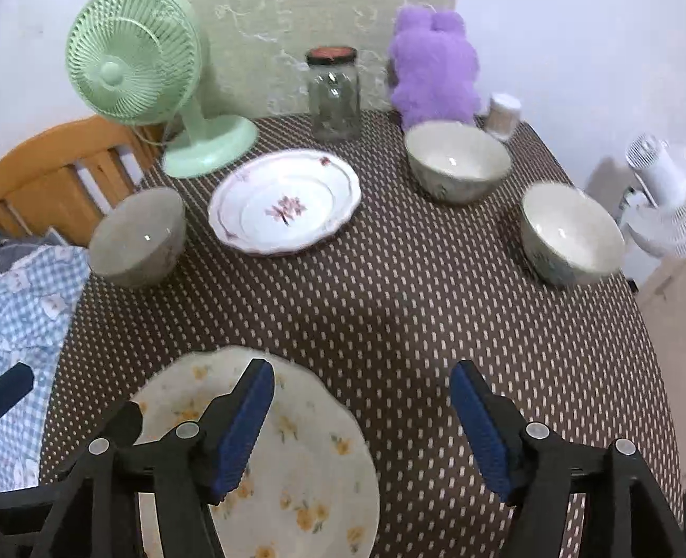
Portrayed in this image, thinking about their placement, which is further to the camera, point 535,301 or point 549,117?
point 549,117

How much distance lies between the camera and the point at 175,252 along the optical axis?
0.29 metres

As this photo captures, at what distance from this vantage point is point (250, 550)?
160 mm

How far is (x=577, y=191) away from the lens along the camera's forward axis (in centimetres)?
28.1

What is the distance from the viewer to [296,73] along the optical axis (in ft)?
1.55

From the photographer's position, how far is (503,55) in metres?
0.42

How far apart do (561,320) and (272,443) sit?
28.9cm

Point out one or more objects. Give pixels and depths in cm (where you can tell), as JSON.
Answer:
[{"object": "yellow-flowered plate", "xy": [301, 490], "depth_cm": 18.5}, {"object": "small white container", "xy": [503, 116], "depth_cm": 42.1}, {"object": "red flower", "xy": [285, 203], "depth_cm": 37.6}, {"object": "white fan", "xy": [675, 200]}, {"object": "grey bowl", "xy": [137, 243], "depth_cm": 32.3}]

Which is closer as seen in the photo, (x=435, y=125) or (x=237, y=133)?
(x=435, y=125)

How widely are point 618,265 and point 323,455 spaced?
0.30 meters

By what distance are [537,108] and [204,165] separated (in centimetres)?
61.6

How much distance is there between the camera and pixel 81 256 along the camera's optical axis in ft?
2.20

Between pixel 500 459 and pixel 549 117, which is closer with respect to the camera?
pixel 500 459

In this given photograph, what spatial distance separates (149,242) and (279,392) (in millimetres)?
246

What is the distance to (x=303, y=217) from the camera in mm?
360

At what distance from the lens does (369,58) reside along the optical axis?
1.483 ft

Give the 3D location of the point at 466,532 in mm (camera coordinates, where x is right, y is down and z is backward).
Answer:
(89, 191, -176)

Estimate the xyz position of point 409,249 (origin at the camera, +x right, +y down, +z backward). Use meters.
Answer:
(0.070, -0.031, -0.335)
